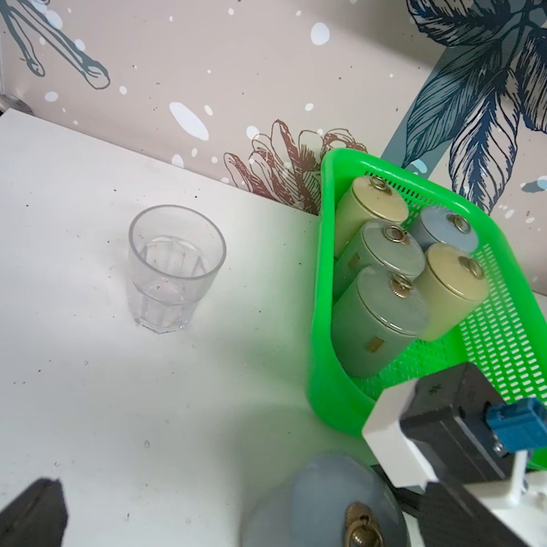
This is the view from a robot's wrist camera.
Does the bright green perforated plastic basket at 504,335 sit on the left-hand side of the gripper in this picture?
Answer:
No
Does the cream canister at 451,286 sit on the left-hand side of the gripper in this picture?
Answer:
No
Does the grey canister at 326,542 sit on the left-hand side of the gripper in this picture?
Answer:
No
Does the green canister at 379,314 sit on the left-hand side of the gripper in this picture?
Answer:
No
If we only count the gripper's forward direction, how far is the grey canister at 326,542 from the fingertips? Answer in a sentence.
Answer:
The grey canister at 326,542 lies ahead of the gripper tips, along the gripper axis, by 2.6in.
